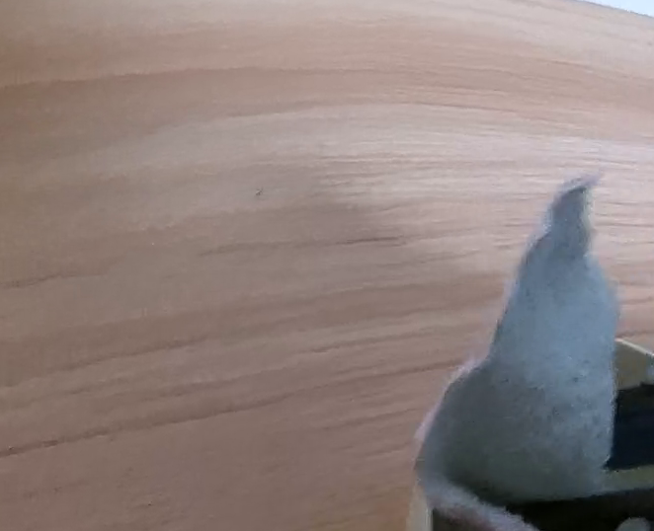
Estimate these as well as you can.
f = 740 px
Input: Say the depth of the spot at x=636, y=239. Report lengths in cm.
Output: approx. 32.9cm
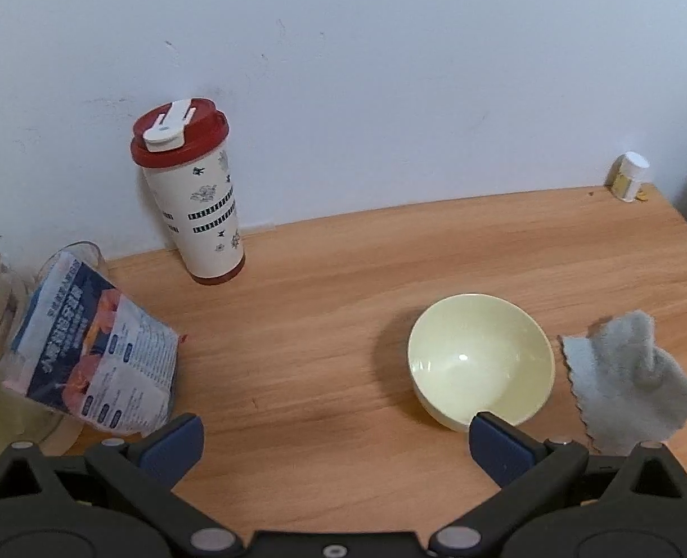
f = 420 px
Input: Say the depth of the spot at x=238, y=91. Report lengths in cm.
Output: approx. 35.9cm
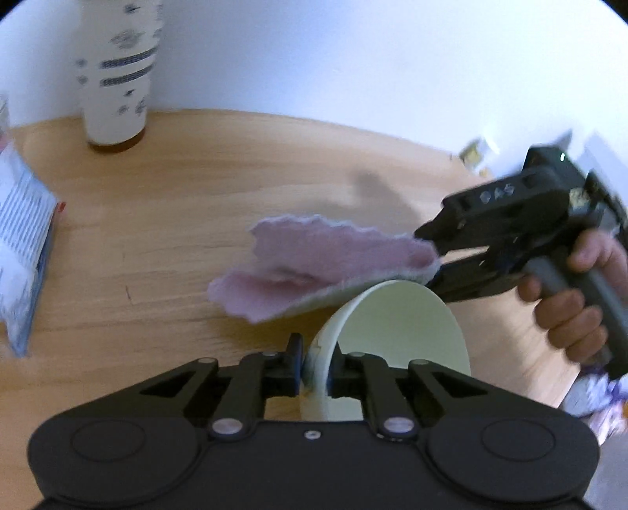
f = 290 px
Input: Say the depth of the spot at x=143, y=350. Report lengths in cm.
Output: approx. 16.4cm
